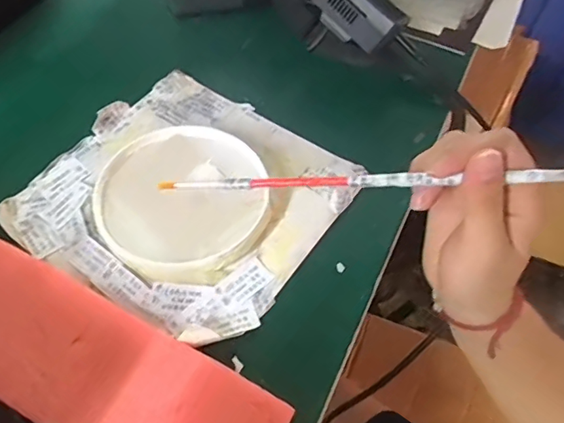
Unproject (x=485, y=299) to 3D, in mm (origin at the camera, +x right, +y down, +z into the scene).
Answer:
(118, 51, 293)

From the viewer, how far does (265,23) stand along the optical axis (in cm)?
48.1

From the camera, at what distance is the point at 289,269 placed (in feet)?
1.11

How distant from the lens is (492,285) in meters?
0.28

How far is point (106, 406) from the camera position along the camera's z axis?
0.27m

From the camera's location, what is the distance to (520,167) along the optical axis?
26.0 centimetres

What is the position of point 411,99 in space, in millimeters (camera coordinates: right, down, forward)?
(116, -100, 449)

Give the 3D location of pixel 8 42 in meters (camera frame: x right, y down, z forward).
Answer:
(-0.271, -0.168, 0.493)

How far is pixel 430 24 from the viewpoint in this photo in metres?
0.50

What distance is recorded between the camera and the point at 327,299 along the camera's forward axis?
0.33 m

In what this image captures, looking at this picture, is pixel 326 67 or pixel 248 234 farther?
pixel 326 67

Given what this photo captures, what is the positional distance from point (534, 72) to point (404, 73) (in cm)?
117.6

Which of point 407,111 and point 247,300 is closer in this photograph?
point 247,300

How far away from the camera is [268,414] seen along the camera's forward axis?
0.28m

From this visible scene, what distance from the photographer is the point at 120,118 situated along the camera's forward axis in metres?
0.41

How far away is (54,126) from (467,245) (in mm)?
429

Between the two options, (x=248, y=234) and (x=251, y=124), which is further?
(x=251, y=124)

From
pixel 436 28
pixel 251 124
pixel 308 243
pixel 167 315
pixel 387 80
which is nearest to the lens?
pixel 167 315

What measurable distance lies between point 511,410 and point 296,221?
8.33 inches

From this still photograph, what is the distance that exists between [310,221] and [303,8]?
0.675ft

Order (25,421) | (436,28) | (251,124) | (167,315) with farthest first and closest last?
(436,28), (251,124), (167,315), (25,421)

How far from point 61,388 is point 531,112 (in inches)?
62.17
